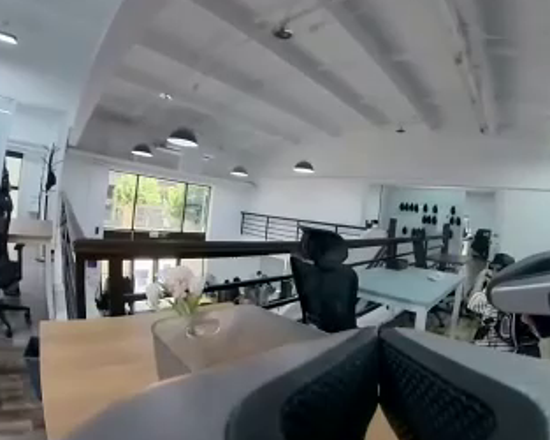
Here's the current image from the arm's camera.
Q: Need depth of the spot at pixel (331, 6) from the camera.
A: 2.40m.
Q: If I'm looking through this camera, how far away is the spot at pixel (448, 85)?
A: 3.45m.
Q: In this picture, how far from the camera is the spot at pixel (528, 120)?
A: 3.25m.
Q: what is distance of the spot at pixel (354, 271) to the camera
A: 1.12m.
